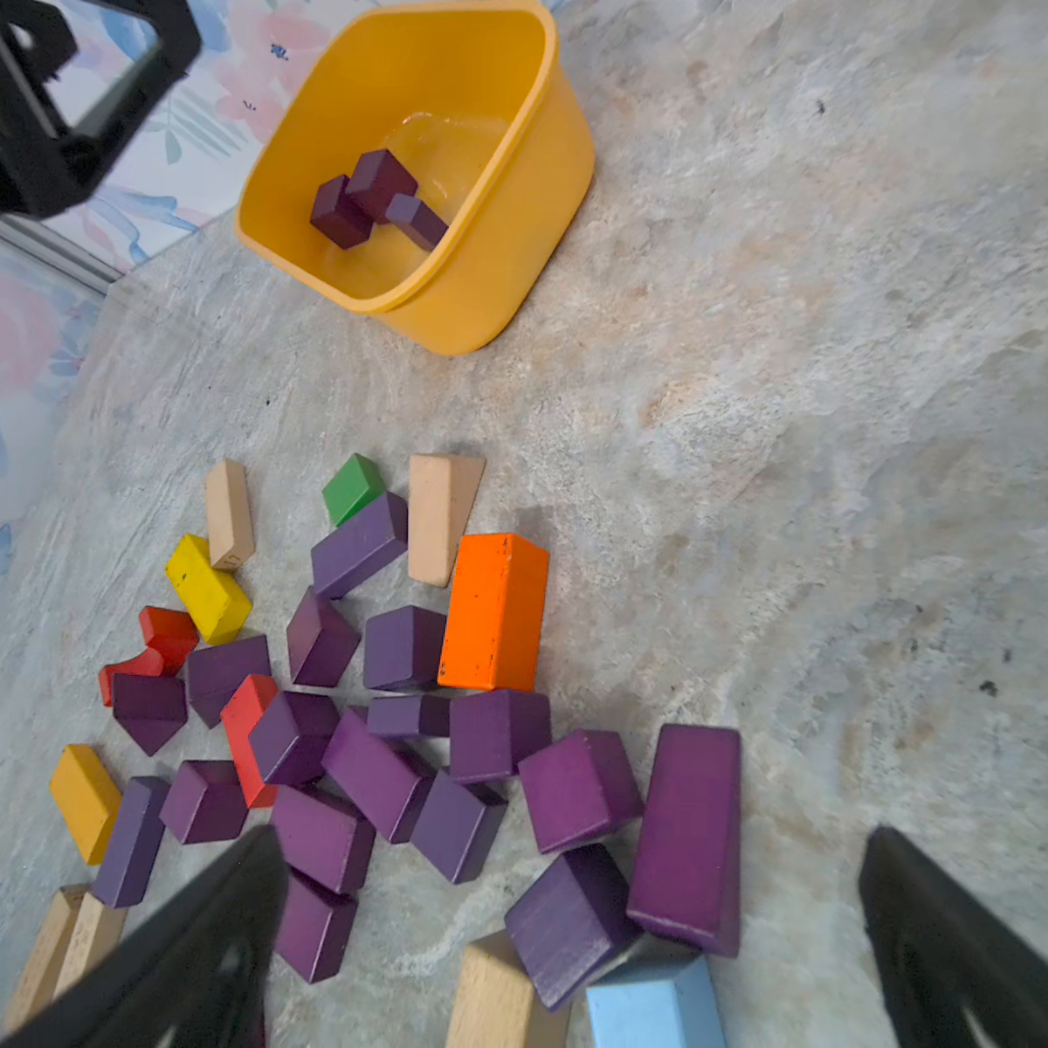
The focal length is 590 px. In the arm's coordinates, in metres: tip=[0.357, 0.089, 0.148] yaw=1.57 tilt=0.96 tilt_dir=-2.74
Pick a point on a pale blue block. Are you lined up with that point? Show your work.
Pale blue block: at (651, 1006)
Spot straight below the gripper: (779, 823)
Error right in the image ≈ -0.038 m
Error up in the image ≈ -0.048 m
Image right, in the arm's axes = (cos(yaw), sin(yaw)) = (cos(1.57), sin(1.57)) = (0.001, 1.000)
Image up, in the arm's axes = (-sin(yaw), cos(yaw)) = (-1.000, 0.001)
Move = error right × image right + error up × image up = -0.038 × (0.001, 1.000) + (-0.048) × (-1.000, 0.001) = (0.048, -0.038) m
New position = tip + move = (0.357, 0.089) + (0.048, -0.038) = (0.405, 0.051) m
Length of the move = √(0.048² + (-0.038)²) = 0.061 m
Lined up (within 0.02 m)? 0.061 ≥ 0.02, so no
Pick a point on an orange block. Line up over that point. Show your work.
Orange block: at (494, 613)
Spot straight below the gripper: (779, 823)
Error right in the image ≈ -0.104 m
Error up in the image ≈ 0.074 m
Image right, in the arm's axes = (cos(yaw), sin(yaw)) = (cos(1.57), sin(1.57)) = (0.001, 1.000)
Image up, in the arm's axes = (-sin(yaw), cos(yaw)) = (-1.000, 0.001)
Move = error right × image right + error up × image up = -0.104 × (0.001, 1.000) + 0.074 × (-1.000, 0.001) = (-0.074, -0.104) m
New position = tip + move = (0.357, 0.089) + (-0.074, -0.104) = (0.283, -0.015) m
Length of the move = √((-0.074)² + (-0.104)²) = 0.128 m
Lined up before the move (within 0.02 m)? 0.128 ≥ 0.02, so no
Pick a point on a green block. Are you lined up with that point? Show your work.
Green block: at (350, 486)
Spot straight below the gripper: (779, 823)
Error right in the image ≈ -0.225 m
Error up in the image ≈ 0.162 m
Image right, in the arm's axes = (cos(yaw), sin(yaw)) = (cos(1.57), sin(1.57)) = (0.001, 1.000)
Image up, in the arm's axes = (-sin(yaw), cos(yaw)) = (-1.000, 0.001)
Move = error right × image right + error up × image up = -0.225 × (0.001, 1.000) + 0.162 × (-1.000, 0.001) = (-0.162, -0.225) m
New position = tip + move = (0.357, 0.089) + (-0.162, -0.225) = (0.195, -0.136) m
Length of the move = √((-0.162)² + (-0.225)²) = 0.277 m
Lined up (within 0.02 m)? 0.277 ≥ 0.02, so no
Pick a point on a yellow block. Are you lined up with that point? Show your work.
Yellow block: at (206, 591)
Spot straight below the gripper: (779, 823)
Error right in the image ≈ -0.359 m
Error up in the image ≈ 0.121 m
Image right, in the arm's axes = (cos(yaw), sin(yaw)) = (cos(1.57), sin(1.57)) = (0.001, 1.000)
Image up, in the arm's axes = (-sin(yaw), cos(yaw)) = (-1.000, 0.001)
Move = error right × image right + error up × image up = -0.359 × (0.001, 1.000) + 0.121 × (-1.000, 0.001) = (-0.121, -0.359) m
New position = tip + move = (0.357, 0.089) + (-0.121, -0.359) = (0.236, -0.270) m
Length of the move = √((-0.121)² + (-0.359)²) = 0.379 m
Lined up (within 0.02 m)? 0.379 ≥ 0.02, so no
